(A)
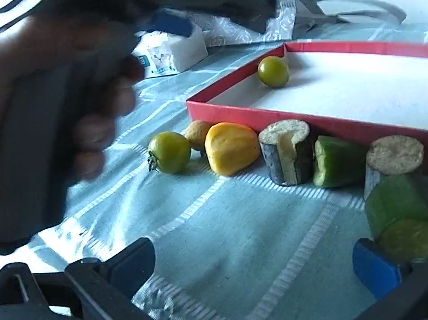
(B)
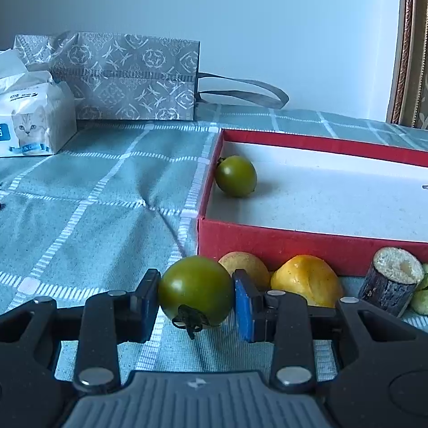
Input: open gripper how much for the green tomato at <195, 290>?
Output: roughly 31 millimetres
